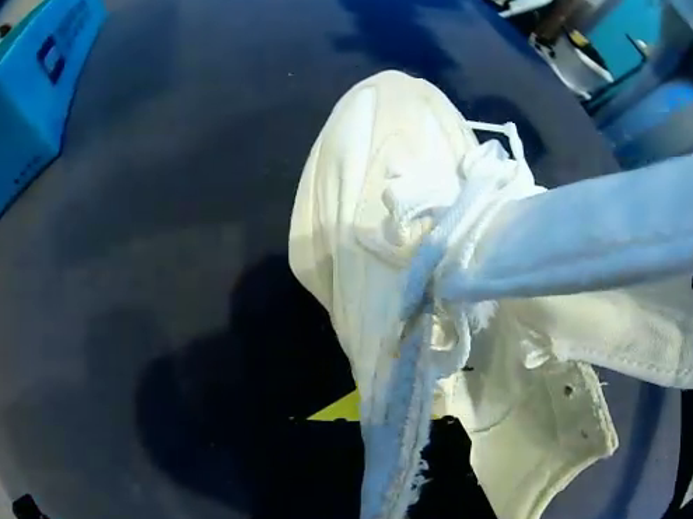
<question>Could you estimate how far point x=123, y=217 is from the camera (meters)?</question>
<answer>0.17</answer>
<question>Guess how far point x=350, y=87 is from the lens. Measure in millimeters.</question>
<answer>226</answer>
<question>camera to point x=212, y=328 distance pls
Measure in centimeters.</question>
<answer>17</answer>
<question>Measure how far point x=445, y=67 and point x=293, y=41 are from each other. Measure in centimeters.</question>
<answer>16</answer>
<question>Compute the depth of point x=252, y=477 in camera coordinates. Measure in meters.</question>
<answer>0.14</answer>
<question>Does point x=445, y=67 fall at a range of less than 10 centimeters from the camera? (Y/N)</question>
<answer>N</answer>
